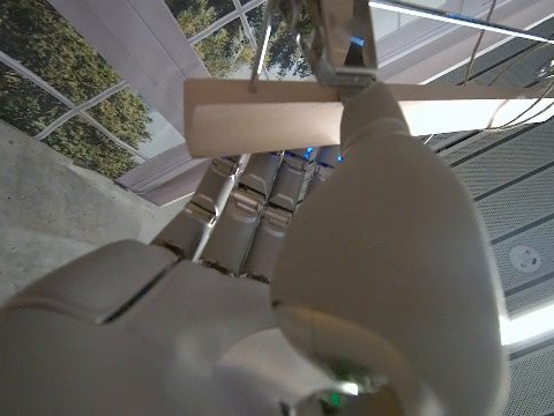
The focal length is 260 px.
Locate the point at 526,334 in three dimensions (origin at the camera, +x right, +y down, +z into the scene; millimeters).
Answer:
(1017, 475, 979)

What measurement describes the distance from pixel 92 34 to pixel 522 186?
1.641 m

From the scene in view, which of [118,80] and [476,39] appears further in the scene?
[476,39]

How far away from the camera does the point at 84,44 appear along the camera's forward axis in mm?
490

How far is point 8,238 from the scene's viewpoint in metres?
0.543

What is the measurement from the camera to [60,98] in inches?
21.70

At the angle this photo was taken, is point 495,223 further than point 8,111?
Yes

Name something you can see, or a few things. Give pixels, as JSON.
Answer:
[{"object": "stick", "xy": [260, 116]}]

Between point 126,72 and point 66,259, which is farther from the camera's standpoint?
point 66,259

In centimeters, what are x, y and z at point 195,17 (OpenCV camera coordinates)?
(-15.2, -33.0, 50.3)

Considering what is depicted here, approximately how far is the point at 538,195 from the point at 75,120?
5.705 ft

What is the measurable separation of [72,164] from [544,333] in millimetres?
1755

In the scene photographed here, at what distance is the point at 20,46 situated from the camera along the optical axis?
0.467m

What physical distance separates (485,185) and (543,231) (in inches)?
11.35

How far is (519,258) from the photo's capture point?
1.085 meters

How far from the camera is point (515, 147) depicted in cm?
121.4

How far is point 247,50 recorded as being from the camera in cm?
57.8

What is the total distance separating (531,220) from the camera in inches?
43.74
